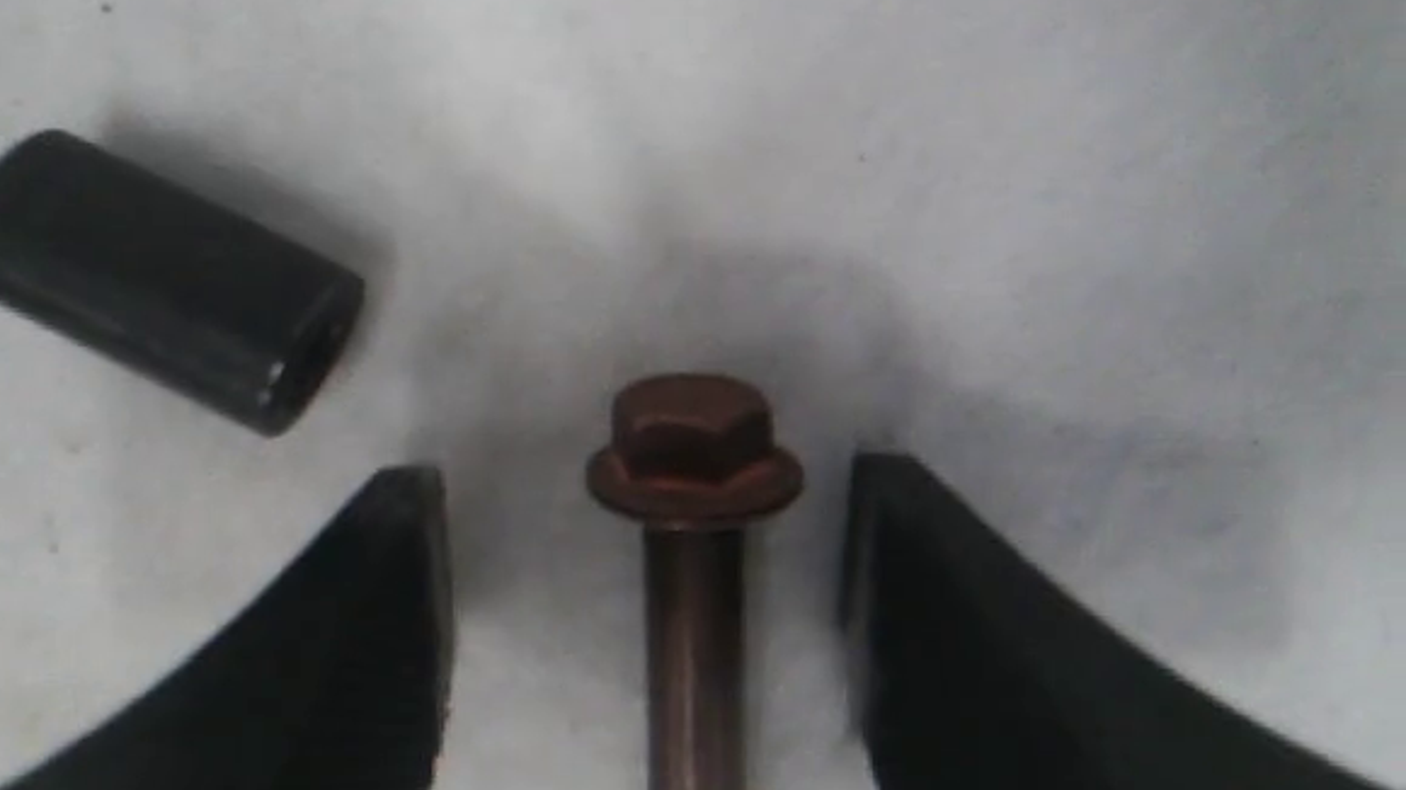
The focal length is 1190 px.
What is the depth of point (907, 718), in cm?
10.1
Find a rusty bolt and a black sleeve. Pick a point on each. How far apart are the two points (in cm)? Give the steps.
Rusty bolt: pixel (694, 660), depth ~ 11.6 cm
Black sleeve: pixel (158, 279), depth ~ 11.1 cm
Gap in the image plane ~ 6.2 cm
Depth gap = 11.6 - 11.1 = 0.5 cm
Straight-line distance = sqrt(gap in the image plane**2 + depth gap**2) = sqrt(6.2**2 + 0.5**2) = 6.2 cm
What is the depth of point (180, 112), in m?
0.125
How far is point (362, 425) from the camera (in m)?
0.127
